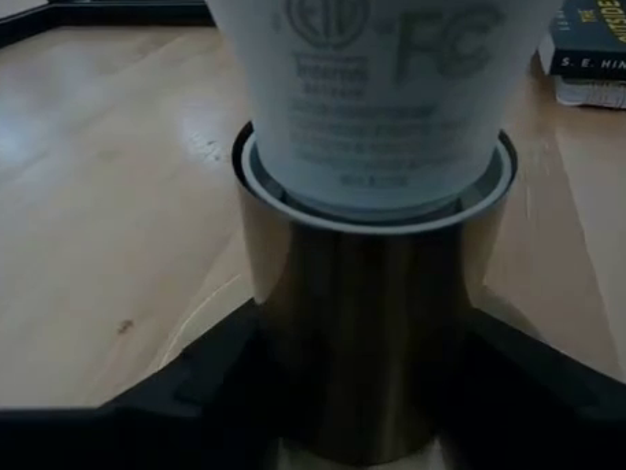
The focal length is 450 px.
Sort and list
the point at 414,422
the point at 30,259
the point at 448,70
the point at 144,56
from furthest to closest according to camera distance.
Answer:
the point at 144,56, the point at 30,259, the point at 414,422, the point at 448,70

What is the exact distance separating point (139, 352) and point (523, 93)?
25.5 cm

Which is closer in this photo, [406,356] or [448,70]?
[448,70]

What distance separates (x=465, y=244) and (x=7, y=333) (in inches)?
6.09

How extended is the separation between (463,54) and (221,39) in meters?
0.40

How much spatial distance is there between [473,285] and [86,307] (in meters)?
0.14

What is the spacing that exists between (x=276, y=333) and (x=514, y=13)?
0.06m

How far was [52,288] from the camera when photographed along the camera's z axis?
0.16 meters

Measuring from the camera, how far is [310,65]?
4.8 cm

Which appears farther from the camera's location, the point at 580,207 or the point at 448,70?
the point at 580,207

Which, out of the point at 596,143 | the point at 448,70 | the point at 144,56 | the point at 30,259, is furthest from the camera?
the point at 144,56

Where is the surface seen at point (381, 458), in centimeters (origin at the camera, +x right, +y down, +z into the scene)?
(1.5, 4.9, 9.6)

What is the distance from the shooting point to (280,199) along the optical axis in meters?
0.06

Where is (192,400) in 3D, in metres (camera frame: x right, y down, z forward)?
(-0.016, 0.022, 0.059)

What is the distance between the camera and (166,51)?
38.3 centimetres

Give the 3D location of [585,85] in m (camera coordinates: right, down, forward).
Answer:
(0.154, -0.084, 0.248)

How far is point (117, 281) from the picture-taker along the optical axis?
16.5 centimetres

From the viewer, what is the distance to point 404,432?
0.296ft

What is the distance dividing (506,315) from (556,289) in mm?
22

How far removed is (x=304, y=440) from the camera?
98 mm

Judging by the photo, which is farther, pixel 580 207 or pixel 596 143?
pixel 596 143

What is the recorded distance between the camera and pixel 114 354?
0.14m

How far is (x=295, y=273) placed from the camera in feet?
0.21
